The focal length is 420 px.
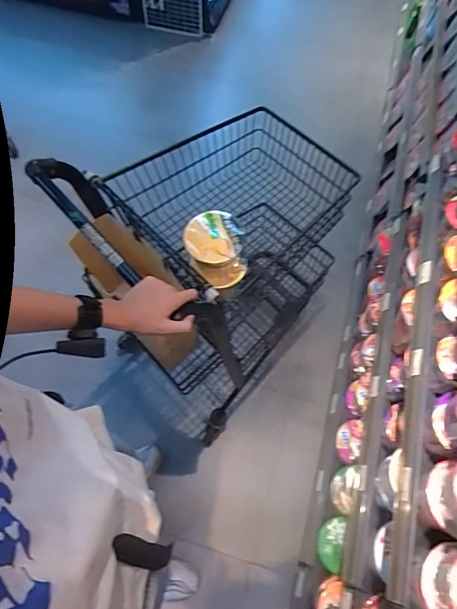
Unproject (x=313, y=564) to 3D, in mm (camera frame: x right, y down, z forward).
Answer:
(256, 787, 1258)

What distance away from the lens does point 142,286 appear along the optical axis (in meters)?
0.688

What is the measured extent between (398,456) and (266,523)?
2.318 ft

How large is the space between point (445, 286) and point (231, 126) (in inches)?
26.94

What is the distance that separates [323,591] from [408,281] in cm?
89.6

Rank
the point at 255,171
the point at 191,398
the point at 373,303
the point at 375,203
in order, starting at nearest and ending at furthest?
the point at 255,171 < the point at 373,303 < the point at 191,398 < the point at 375,203

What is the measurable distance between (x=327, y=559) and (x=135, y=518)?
858 millimetres

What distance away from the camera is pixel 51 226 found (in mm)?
2114

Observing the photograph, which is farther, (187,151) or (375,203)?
(375,203)

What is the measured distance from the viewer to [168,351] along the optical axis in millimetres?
1002

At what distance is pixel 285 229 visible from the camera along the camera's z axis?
1.289 meters

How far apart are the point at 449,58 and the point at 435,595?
5.599 feet

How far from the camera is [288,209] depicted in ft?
4.051

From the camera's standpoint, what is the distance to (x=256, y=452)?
1.565 meters

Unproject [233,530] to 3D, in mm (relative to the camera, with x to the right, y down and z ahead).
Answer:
(17, 777, 1428)

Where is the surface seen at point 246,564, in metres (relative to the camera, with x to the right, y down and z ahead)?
(0.060, 0.854, 1.363)

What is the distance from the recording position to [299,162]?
117.3 centimetres

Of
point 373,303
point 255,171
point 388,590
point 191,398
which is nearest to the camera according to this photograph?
point 388,590

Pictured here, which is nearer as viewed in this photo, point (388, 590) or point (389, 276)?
point (388, 590)

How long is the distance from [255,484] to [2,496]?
51.04 inches

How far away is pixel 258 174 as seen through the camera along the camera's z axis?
4.227 ft

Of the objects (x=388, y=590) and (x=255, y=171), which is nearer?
(x=388, y=590)

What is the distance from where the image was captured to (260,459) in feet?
5.072
